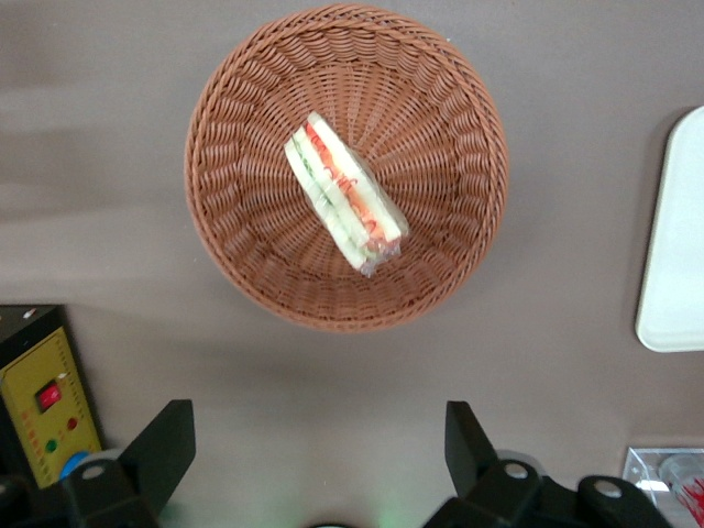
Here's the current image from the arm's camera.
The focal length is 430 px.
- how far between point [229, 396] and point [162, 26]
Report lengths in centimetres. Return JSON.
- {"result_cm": 41.7}
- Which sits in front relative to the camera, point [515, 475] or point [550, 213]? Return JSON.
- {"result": "point [515, 475]"}
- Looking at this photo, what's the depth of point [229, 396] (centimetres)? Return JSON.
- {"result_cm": 54.6}
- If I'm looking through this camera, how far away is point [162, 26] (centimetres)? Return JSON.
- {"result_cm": 39.3}
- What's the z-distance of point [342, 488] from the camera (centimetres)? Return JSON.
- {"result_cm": 59.7}
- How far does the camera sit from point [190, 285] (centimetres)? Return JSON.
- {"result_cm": 49.0}
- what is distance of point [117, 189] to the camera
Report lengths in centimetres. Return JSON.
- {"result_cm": 45.2}
